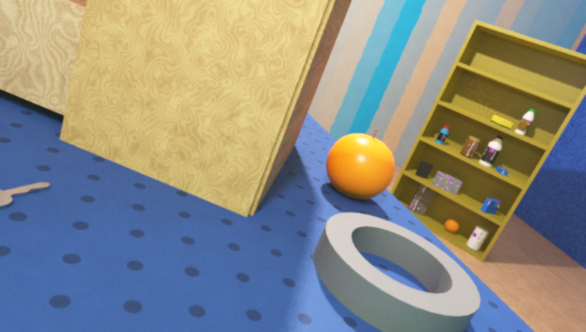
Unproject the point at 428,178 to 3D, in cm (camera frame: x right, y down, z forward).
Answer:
(76.6, 6.9, 234.6)

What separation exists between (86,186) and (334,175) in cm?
23.0

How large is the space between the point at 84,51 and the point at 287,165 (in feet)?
0.761

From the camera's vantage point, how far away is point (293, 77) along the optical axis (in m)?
0.281

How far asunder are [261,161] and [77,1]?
1.037 ft

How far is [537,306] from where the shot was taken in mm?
1867

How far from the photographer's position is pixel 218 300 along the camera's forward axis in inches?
8.64

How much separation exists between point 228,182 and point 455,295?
6.87 inches

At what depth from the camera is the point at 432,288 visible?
1.017 feet

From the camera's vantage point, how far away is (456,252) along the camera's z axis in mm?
2105

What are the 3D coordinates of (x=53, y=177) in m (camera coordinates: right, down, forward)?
(-0.155, 0.007, 0.269)

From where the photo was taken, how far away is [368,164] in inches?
15.87

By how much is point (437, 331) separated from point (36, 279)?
0.710 ft

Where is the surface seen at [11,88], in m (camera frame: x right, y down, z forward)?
(-0.228, -0.062, 0.335)

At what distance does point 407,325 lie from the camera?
243 millimetres

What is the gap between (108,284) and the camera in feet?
0.660

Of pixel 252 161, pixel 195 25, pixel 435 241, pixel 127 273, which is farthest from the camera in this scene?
pixel 435 241

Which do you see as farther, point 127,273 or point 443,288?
point 443,288

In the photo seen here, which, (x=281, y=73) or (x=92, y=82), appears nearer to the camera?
(x=281, y=73)

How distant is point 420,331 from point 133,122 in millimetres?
241

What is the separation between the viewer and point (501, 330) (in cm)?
29.9

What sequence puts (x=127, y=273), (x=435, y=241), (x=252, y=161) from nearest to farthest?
(x=127, y=273), (x=252, y=161), (x=435, y=241)
